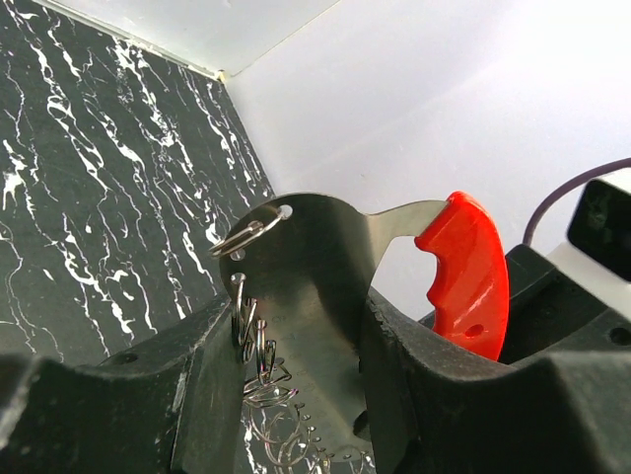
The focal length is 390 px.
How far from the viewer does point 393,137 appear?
2.251 ft

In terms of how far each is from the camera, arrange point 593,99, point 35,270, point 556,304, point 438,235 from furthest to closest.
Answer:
1. point 593,99
2. point 35,270
3. point 556,304
4. point 438,235

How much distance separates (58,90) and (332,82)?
0.470 m

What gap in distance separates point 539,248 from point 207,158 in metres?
0.540

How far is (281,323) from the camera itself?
122 millimetres

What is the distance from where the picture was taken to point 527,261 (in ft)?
0.653

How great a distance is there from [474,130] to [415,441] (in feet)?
2.178

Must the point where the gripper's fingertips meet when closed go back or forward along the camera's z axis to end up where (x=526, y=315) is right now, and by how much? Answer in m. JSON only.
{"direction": "forward", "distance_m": 0.042}

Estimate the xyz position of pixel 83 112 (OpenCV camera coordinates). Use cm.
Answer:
(-23.1, -13.1, 39.2)

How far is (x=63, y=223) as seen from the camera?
0.319 m

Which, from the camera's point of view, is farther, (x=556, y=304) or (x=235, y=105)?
(x=235, y=105)

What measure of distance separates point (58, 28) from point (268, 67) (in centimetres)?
41.1

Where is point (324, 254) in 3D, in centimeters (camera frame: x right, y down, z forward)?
(0.5, 0.4, 11.3)

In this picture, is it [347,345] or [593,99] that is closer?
[347,345]

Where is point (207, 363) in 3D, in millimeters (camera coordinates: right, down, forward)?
(-22, 27, 84)

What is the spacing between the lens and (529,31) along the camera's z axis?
0.599 m

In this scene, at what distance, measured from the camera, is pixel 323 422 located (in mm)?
146

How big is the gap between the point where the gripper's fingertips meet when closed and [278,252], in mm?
42

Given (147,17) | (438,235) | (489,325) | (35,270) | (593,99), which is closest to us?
(438,235)

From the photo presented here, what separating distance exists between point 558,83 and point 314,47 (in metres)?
0.416

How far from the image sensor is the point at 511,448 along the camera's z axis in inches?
1.67

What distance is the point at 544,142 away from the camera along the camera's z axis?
1.991 feet

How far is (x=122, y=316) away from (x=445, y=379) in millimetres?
333

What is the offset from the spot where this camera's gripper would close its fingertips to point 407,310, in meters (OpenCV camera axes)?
(0.183, 0.110, 0.557)

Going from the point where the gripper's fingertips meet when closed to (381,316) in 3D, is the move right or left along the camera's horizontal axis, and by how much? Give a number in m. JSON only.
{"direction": "right", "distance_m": 0.022}

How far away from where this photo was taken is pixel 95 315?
0.309m

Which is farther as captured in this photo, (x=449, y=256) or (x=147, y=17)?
(x=147, y=17)
